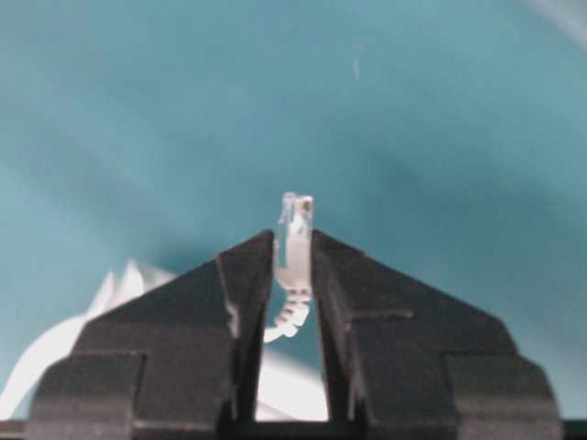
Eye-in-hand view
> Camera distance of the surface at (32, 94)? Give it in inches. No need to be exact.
9 inches
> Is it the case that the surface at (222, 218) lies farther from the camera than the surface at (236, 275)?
Yes
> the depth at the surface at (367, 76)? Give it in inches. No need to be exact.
10 inches
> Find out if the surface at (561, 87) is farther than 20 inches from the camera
No
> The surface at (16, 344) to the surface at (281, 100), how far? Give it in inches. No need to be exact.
5 inches
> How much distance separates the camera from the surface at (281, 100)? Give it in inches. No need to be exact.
10 inches
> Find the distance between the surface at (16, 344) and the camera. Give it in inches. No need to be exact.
8 inches
